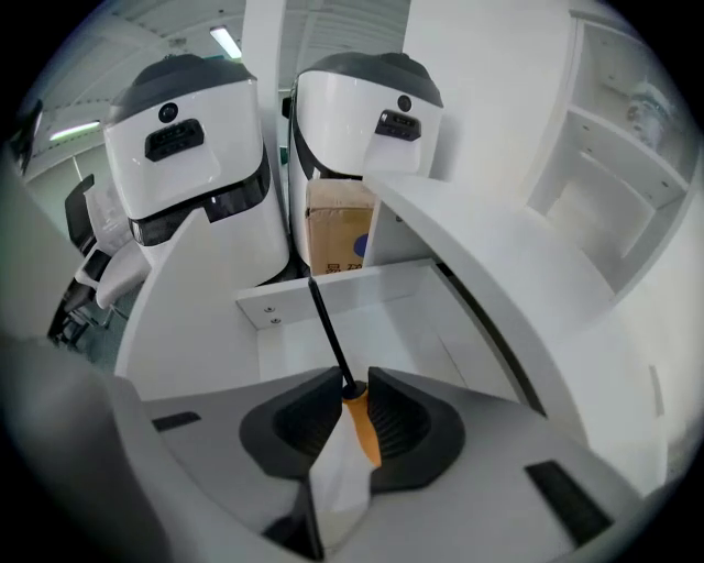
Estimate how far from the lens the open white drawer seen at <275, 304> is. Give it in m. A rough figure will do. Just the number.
0.21

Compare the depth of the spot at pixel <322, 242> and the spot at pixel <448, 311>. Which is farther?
spot at pixel <322, 242>

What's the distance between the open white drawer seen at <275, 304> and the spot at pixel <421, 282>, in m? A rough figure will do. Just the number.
0.24

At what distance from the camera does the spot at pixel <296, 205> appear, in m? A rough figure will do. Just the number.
0.61

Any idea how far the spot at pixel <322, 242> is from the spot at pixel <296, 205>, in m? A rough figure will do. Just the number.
0.40

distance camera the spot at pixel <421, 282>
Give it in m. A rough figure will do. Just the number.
0.28

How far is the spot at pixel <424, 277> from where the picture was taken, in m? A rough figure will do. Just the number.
0.27

